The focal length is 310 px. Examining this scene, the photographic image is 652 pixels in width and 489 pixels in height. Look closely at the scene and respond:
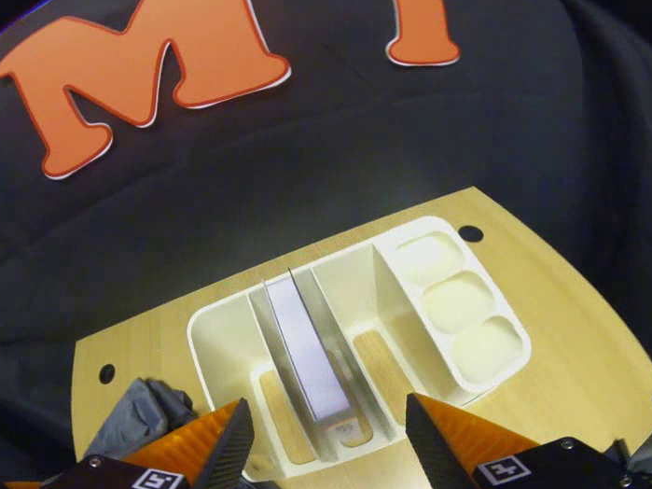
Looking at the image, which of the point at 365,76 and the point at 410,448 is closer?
the point at 410,448

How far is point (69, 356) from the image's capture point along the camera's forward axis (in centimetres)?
54.6

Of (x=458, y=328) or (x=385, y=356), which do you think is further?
(x=385, y=356)

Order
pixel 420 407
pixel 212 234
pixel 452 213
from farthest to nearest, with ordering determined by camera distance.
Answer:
pixel 452 213 > pixel 212 234 > pixel 420 407

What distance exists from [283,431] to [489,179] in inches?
29.04

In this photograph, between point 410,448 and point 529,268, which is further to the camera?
point 529,268

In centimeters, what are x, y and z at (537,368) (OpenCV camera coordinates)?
(32.5, 19.6, 32.7)

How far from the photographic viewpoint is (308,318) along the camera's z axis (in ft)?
0.75

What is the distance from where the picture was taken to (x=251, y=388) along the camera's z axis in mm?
393

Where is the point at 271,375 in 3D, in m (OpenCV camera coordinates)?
(-0.084, 0.229, 0.414)

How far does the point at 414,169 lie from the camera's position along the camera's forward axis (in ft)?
1.81

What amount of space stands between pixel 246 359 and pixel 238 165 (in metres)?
0.33

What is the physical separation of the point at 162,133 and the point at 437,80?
1.417 ft

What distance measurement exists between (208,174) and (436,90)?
404 mm

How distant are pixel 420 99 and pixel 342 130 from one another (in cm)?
15.2

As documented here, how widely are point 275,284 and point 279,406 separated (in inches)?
10.13

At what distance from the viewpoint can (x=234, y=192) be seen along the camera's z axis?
448mm

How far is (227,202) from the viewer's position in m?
0.46

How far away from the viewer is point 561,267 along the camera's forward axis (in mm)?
448

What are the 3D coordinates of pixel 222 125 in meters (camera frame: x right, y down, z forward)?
(-0.135, -0.185, 0.354)

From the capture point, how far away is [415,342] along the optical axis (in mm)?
340

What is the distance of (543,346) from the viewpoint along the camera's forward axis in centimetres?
34.9

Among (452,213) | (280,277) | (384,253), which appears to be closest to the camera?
(280,277)
